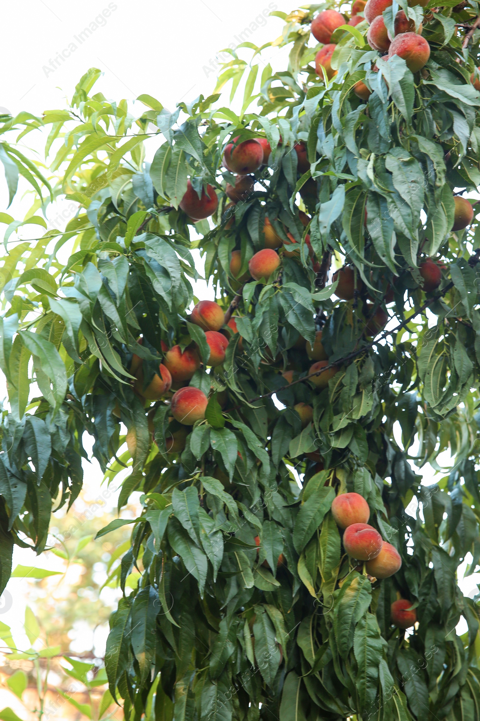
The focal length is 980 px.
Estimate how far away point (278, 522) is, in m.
1.688
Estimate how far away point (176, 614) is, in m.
1.529
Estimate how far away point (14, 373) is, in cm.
145.7
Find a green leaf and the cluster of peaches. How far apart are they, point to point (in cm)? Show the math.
Green leaf: at (367, 659), depth ≈ 150.6 cm
Cluster of peaches: at (370, 548), depth ≈ 162.1 cm
Offset across the image ≈ 14.9 cm
Depth offset = 162.1 − 150.6 = 11.5 cm
Straight-line distance = √(offset across the image² + depth offset²) = √(14.9² + 11.5²) = 18.8 cm
